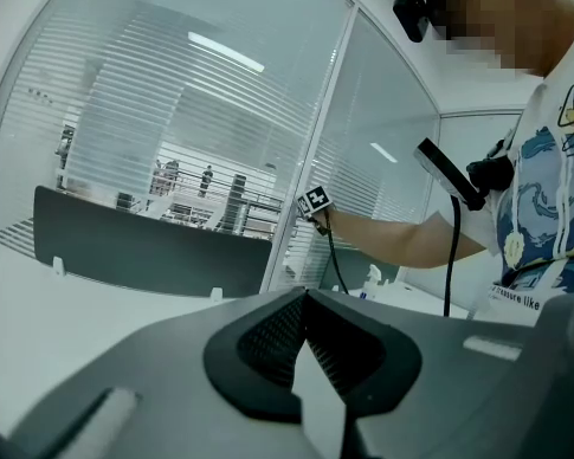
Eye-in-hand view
larger camera distance pixel 349,133 or pixel 459,306 = pixel 459,306
depth of pixel 155,123 (cm) = 41.6
pixel 230,292 observed depth (cm) = 64.5
sensor-to-pixel 399,161 distance (cm) = 94.8
